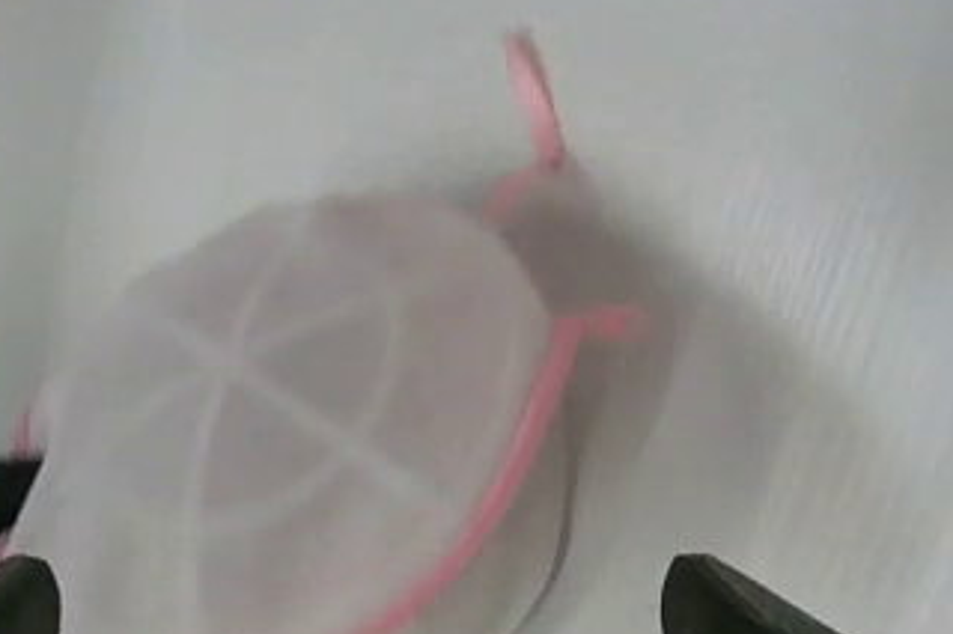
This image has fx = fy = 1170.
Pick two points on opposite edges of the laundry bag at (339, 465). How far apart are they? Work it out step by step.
Real size: about 14.7 cm
Endpoints: (59, 378), (562, 534)
Apparent size = sqrt((562 - 59)^2 + (534 - 378)^2) = 527 px
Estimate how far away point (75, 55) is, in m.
0.587
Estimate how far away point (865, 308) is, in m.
0.266
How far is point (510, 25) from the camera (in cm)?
35.0
